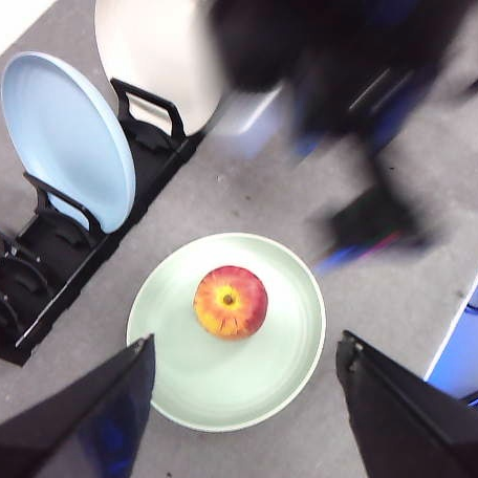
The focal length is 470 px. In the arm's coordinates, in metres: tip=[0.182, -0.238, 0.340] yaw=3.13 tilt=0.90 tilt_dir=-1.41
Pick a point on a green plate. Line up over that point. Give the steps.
Green plate: at (217, 385)
Spot straight below the gripper: (334, 472)
Error right in the image: about -0.103 m
Error up in the image: about 0.078 m
Image right, in the arm's axes = (cos(yaw), sin(yaw)) = (cos(3.13), sin(3.13)) = (-1.000, 0.012)
Image up, in the arm's axes = (-sin(yaw), cos(yaw)) = (-0.012, -1.000)
Move = error right * image right + error up * image up = -0.103 * (-1.000, 0.012) + 0.078 * (-0.012, -1.000) = (0.102, -0.079) m
Target = tip + move = (0.182, -0.238) + (0.102, -0.079) = (0.284, -0.317) m
Distance to move = sqrt(0.102^2 + (-0.079)^2) = 0.129 m
Lined up already (within 0.02 m)? 0.129 >= 0.02, so no
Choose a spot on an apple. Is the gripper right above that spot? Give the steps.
Apple: at (232, 298)
Spot straight below the gripper: (334, 472)
Error right in the image: about -0.076 m
Error up in the image: about 0.145 m
Image right, in the arm's axes = (cos(yaw), sin(yaw)) = (cos(3.13), sin(3.13)) = (-1.000, 0.012)
Image up, in the arm's axes = (-sin(yaw), cos(yaw)) = (-0.012, -1.000)
Move = error right * image right + error up * image up = -0.076 * (-1.000, 0.012) + 0.145 * (-0.012, -1.000) = (0.074, -0.146) m
Target = tip + move = (0.182, -0.238) + (0.074, -0.146) = (0.256, -0.384) m
Distance to move = sqrt(0.074^2 + (-0.146)^2) = 0.164 m
Lined up (within 0.02 m)? 0.164 >= 0.02, so no
